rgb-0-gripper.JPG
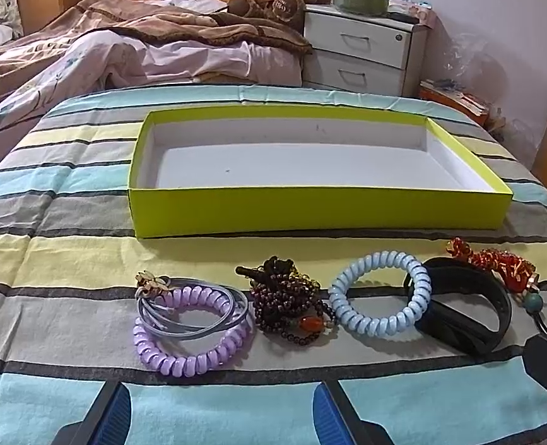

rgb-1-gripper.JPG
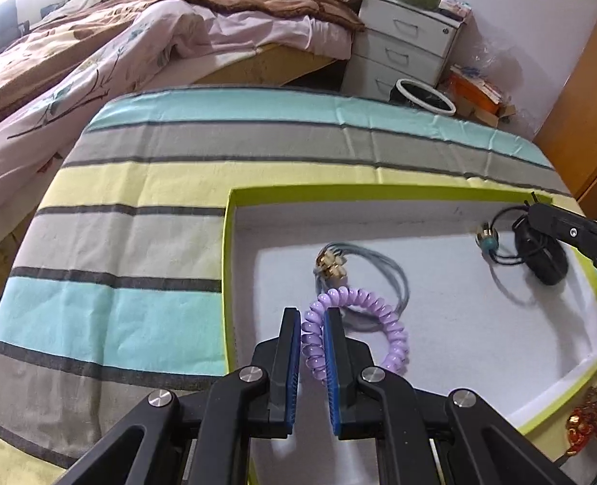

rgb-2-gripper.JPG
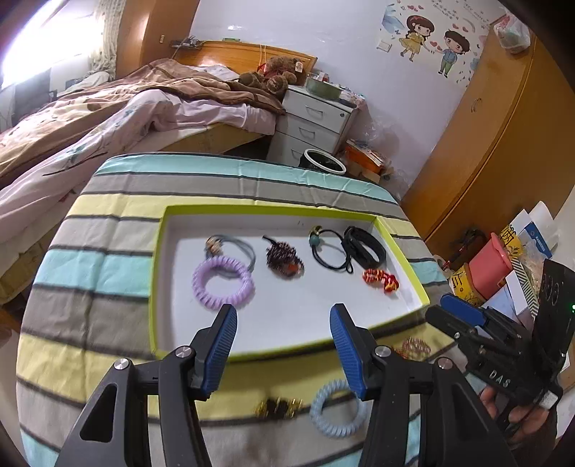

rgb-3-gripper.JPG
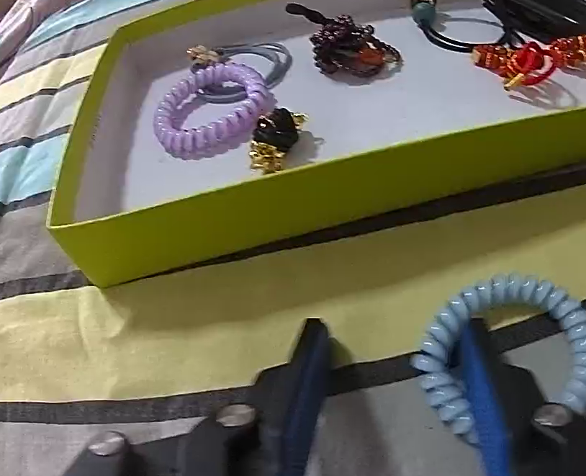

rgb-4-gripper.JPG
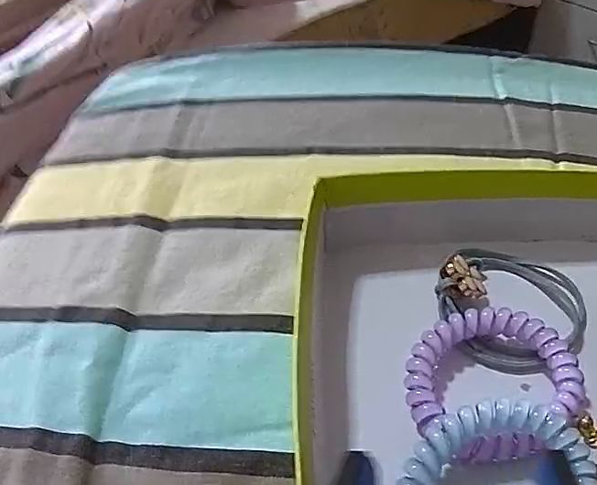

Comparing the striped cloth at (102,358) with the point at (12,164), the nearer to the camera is the striped cloth at (102,358).
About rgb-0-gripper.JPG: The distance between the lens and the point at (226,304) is 19 centimetres.
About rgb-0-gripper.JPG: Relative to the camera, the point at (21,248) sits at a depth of 21 centimetres.
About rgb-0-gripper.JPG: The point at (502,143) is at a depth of 154 centimetres.
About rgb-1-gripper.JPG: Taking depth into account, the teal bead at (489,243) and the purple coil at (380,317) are 11 centimetres apart.
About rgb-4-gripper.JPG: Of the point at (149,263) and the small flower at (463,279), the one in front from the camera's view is the small flower at (463,279).
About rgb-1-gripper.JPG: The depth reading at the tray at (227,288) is 12 centimetres.
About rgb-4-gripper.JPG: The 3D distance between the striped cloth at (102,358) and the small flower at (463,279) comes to 13 centimetres.
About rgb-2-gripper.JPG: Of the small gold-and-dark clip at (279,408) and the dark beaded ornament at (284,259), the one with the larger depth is the dark beaded ornament.
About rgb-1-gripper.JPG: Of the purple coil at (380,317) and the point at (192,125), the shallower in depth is the purple coil at (380,317).
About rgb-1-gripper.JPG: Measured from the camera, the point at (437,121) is 29 centimetres away.
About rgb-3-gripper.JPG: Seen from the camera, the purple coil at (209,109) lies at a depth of 20 centimetres.
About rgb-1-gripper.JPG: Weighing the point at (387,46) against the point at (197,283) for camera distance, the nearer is the point at (197,283).
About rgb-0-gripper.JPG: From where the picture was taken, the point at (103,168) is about 31 centimetres away.
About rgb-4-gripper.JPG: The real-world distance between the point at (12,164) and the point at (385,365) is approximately 50 centimetres.
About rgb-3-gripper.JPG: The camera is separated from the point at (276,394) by 9 centimetres.
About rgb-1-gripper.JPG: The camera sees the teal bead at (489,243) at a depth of 18 centimetres.
